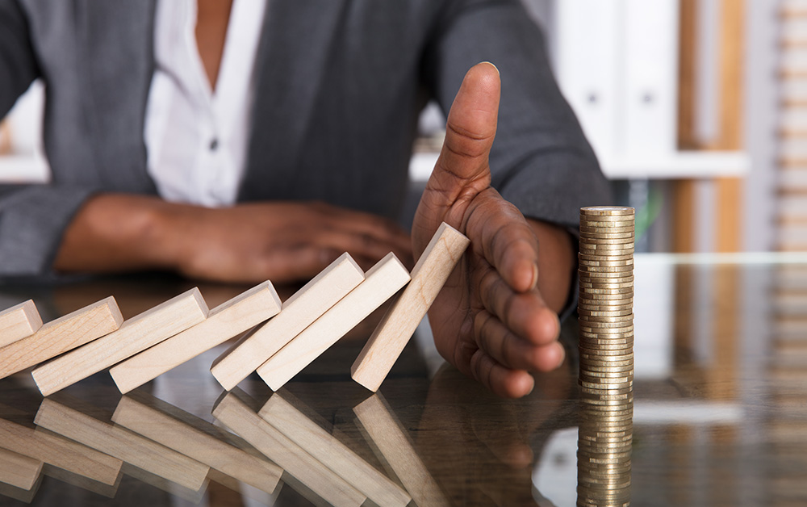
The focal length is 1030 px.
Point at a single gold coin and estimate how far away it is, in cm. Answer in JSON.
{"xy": [607, 211], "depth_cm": 40.6}
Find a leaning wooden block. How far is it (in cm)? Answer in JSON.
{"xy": [122, 342], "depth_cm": 43.0}
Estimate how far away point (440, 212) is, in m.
0.465
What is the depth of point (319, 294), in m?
0.426
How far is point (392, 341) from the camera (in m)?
0.432
